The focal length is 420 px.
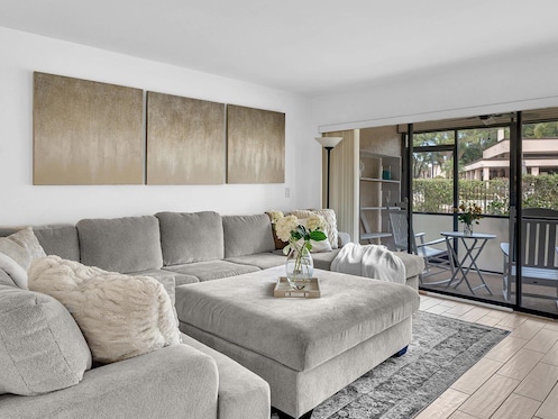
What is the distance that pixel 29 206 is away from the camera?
349cm

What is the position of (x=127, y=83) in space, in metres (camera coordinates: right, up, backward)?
(-1.43, 1.20, -3.99)

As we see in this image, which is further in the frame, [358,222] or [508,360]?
[358,222]

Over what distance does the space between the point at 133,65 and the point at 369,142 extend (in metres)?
3.04

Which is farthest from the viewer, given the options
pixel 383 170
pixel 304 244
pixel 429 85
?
pixel 383 170

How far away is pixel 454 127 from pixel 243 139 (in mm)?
2422

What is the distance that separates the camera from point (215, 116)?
15.2 ft

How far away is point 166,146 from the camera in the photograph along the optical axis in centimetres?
423

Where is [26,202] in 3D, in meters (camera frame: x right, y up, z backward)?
(-2.04, 0.06, -3.47)

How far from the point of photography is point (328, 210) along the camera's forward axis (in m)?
4.95

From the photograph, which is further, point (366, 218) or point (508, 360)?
point (366, 218)

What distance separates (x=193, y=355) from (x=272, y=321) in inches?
33.8

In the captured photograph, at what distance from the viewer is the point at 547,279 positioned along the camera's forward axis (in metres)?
3.89

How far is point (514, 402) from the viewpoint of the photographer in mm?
2404

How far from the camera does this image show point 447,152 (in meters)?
4.73

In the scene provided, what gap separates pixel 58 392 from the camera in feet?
3.91

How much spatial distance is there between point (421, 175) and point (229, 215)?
7.60 ft

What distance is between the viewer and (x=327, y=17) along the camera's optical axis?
296 cm

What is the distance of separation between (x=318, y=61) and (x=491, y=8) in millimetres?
1677

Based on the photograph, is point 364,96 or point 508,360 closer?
point 508,360

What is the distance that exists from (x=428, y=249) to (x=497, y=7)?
289cm

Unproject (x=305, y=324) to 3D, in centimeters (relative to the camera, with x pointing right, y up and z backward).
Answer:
(14, -60, -221)

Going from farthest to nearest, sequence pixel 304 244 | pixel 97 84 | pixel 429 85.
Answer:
pixel 429 85
pixel 97 84
pixel 304 244
